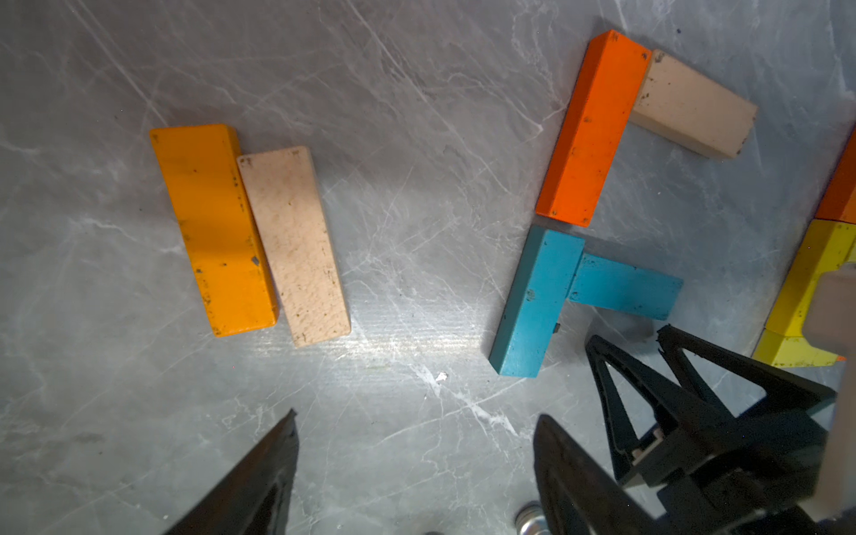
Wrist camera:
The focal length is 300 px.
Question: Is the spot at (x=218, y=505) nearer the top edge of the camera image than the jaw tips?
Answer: No

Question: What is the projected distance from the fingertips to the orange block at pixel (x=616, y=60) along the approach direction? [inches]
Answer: 4.6 inches

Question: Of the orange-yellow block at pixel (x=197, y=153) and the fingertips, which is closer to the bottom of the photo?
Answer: The fingertips

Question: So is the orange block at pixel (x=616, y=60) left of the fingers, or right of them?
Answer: Right

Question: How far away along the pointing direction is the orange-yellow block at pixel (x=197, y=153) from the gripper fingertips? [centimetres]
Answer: 6.6 centimetres

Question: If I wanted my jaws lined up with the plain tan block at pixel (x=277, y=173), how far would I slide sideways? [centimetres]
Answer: Left 6.1 centimetres

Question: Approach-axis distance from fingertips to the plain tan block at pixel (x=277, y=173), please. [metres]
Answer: 0.071 metres

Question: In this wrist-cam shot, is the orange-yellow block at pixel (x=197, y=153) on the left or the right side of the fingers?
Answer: Left

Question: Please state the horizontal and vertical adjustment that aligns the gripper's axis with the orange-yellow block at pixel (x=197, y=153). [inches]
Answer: Left 3.5 inches; up 2.8 inches

